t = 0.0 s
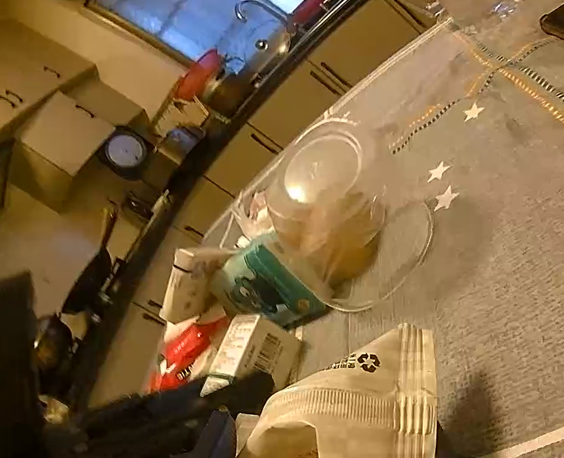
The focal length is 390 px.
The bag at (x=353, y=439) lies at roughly 8.7 cm from the camera.
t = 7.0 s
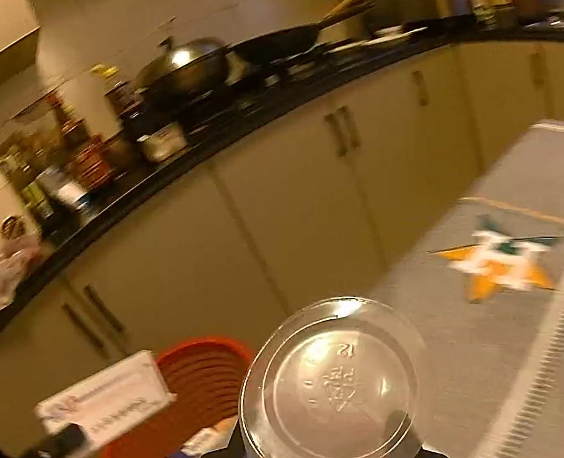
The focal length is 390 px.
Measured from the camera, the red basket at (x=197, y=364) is 43.7 cm away.
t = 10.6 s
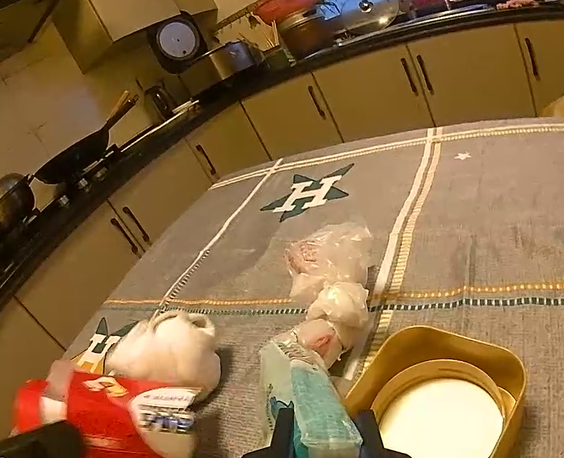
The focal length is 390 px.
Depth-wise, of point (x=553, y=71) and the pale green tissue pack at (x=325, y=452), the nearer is the pale green tissue pack at (x=325, y=452).
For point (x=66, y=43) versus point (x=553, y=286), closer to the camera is point (x=553, y=286).
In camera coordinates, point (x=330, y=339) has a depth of 18.0 cm.
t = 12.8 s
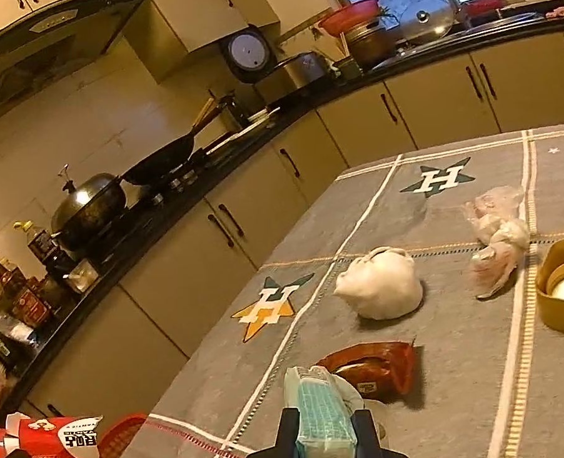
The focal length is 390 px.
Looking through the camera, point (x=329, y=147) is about 170.7 cm away.
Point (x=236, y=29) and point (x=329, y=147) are 76.7 cm apart.
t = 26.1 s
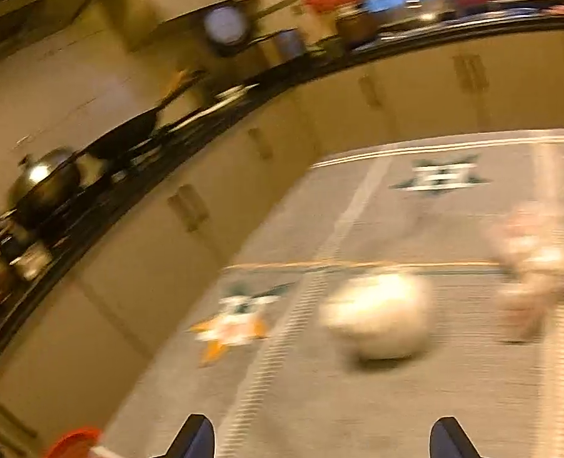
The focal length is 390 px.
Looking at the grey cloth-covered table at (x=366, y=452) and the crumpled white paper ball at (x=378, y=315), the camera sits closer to the grey cloth-covered table.
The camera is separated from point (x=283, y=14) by 190.5 cm.
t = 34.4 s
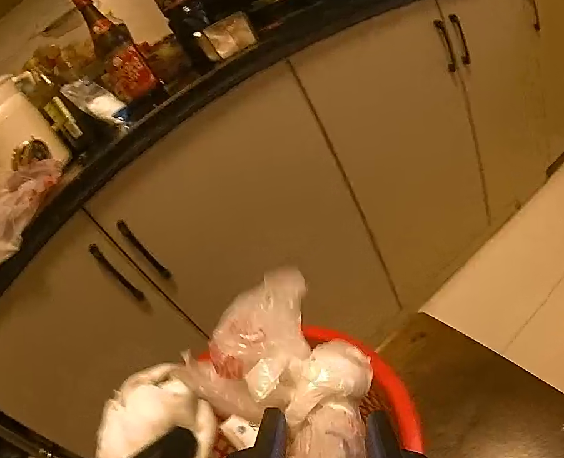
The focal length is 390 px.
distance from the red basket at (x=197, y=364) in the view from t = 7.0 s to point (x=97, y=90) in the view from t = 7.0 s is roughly 106.9 cm
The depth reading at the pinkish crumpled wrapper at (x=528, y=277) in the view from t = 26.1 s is 19.9 cm.
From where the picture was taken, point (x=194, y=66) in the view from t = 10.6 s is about 156.5 cm away.
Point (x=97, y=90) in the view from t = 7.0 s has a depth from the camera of 111.9 cm.
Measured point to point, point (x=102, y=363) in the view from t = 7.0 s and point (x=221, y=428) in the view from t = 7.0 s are 42.9 cm apart.
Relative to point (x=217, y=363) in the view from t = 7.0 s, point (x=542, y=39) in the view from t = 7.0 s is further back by 59.9 cm.
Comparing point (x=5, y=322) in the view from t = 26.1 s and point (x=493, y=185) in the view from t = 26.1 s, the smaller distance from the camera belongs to point (x=493, y=185) in the view from t = 26.1 s.
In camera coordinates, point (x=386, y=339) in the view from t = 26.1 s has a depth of 21.8 cm.
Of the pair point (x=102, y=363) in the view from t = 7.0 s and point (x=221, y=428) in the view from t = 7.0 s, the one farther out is point (x=102, y=363) in the view from t = 7.0 s.
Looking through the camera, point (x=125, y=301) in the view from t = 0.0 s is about 118.3 cm away.
